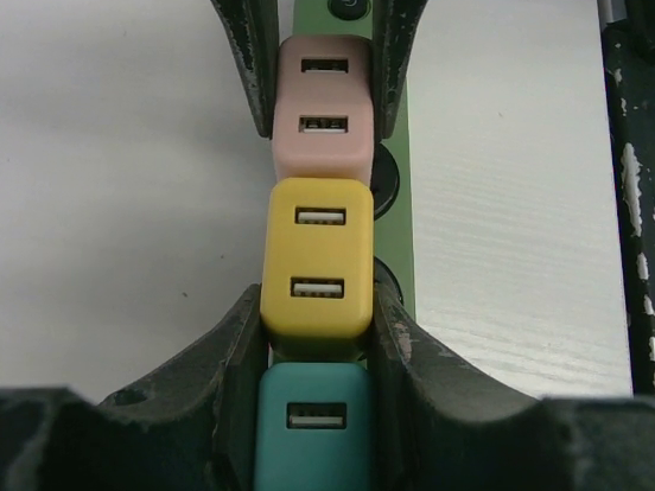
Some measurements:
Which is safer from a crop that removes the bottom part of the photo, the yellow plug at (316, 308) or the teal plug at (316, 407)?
The yellow plug.
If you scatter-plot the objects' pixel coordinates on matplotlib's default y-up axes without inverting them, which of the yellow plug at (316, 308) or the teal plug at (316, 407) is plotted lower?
The yellow plug.
